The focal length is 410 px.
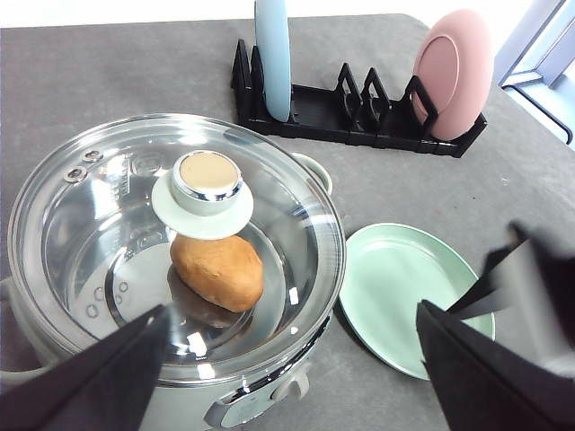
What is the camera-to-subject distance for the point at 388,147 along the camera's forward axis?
69.3 centimetres

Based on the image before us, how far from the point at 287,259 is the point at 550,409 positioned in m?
0.36

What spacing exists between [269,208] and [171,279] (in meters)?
0.12

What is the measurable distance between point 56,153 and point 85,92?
308 millimetres

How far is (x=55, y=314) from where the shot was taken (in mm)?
253

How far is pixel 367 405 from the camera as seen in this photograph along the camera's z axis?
0.41 metres

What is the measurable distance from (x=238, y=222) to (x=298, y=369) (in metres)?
0.12

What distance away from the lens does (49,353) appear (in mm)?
247

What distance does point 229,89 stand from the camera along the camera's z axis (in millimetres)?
673

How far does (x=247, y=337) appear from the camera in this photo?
0.38 m

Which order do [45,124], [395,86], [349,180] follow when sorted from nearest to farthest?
[45,124]
[349,180]
[395,86]

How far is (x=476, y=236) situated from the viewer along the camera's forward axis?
0.62 metres

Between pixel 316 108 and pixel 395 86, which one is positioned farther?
pixel 395 86

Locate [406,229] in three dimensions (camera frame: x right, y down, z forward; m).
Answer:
(0.146, 0.020, 0.556)

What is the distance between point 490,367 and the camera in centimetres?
8.6

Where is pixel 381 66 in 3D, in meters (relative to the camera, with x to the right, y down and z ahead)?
(0.176, -0.318, 0.878)

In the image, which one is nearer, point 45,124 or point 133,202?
point 133,202

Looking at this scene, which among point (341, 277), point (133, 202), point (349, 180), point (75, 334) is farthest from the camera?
point (349, 180)

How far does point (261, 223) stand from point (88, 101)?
32.6cm

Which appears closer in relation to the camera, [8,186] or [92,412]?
[92,412]

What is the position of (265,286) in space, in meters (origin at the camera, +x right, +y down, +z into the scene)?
(-0.034, 0.074, 0.417)

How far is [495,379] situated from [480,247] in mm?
570

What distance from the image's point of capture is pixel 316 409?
394 mm
